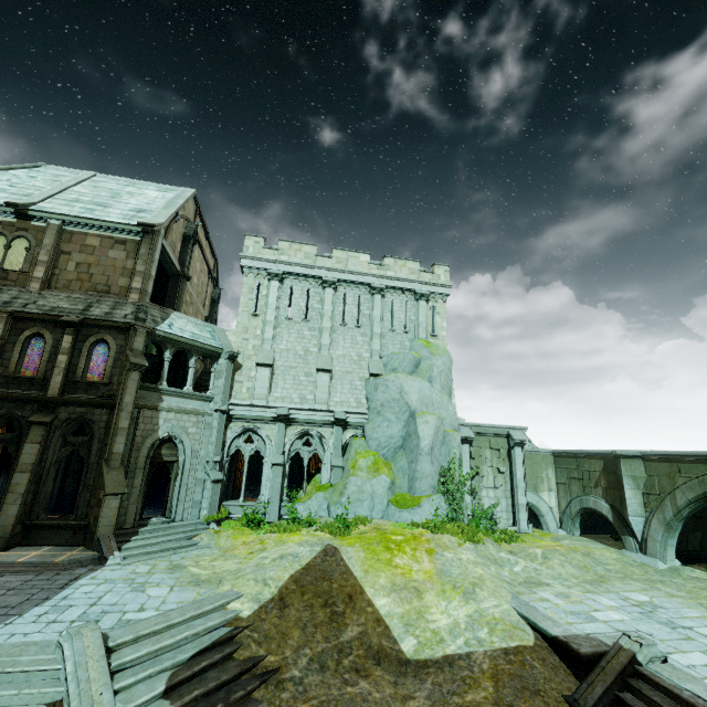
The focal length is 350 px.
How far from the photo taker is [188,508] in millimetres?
17078

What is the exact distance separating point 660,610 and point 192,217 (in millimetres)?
30463

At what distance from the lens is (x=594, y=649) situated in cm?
849

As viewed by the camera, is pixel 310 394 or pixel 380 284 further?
pixel 380 284

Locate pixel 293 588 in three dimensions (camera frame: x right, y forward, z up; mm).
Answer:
(-1857, 10906, -7242)

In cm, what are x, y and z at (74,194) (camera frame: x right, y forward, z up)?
(-1557, 1973, 885)

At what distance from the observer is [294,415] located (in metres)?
19.8

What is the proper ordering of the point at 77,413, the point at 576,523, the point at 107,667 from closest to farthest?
the point at 107,667
the point at 77,413
the point at 576,523

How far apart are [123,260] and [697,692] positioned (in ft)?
79.9

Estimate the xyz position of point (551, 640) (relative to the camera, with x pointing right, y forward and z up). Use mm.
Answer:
(5197, 9266, -7514)

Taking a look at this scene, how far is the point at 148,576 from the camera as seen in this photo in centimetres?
1170

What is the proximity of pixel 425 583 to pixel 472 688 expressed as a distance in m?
3.62

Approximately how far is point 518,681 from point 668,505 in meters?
12.6

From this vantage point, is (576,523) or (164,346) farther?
(576,523)

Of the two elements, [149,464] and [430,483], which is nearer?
[149,464]

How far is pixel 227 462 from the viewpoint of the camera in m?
18.9

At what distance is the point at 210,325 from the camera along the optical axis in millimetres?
20531

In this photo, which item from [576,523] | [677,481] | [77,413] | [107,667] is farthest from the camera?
[576,523]

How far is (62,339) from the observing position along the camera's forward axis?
1521 cm

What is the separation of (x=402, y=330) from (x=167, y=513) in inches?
637

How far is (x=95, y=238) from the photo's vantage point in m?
17.9

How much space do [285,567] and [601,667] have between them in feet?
28.5

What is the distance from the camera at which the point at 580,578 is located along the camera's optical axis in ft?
45.0
